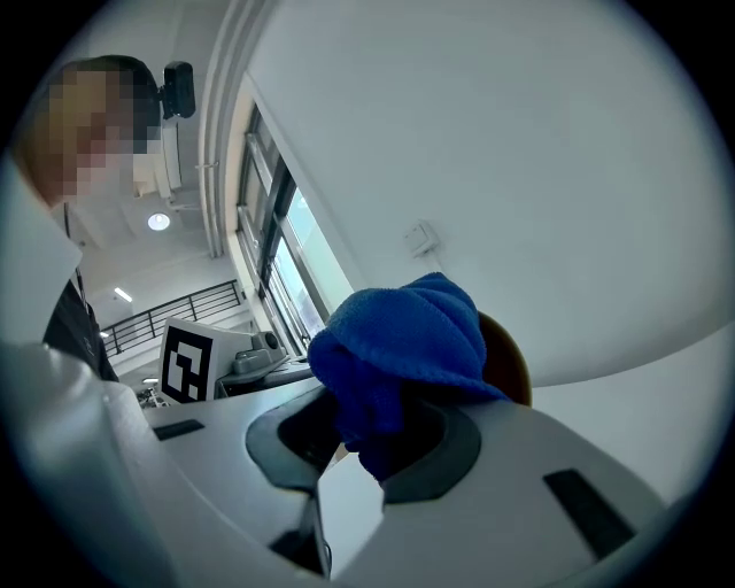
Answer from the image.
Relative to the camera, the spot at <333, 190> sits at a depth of 67 cm.
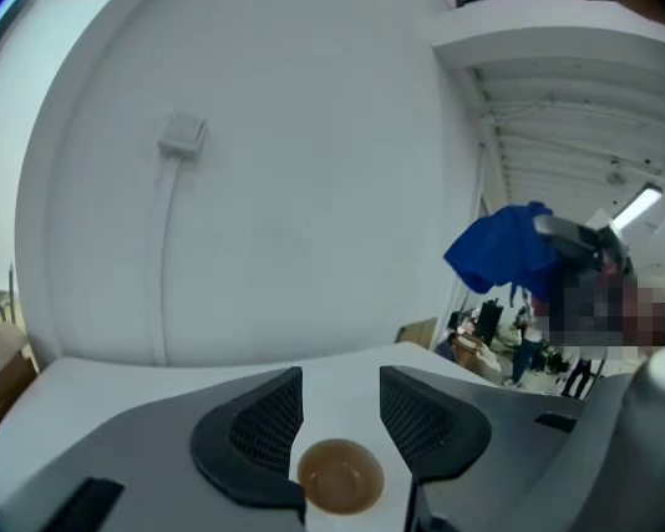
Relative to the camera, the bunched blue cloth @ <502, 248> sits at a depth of 14 cm.
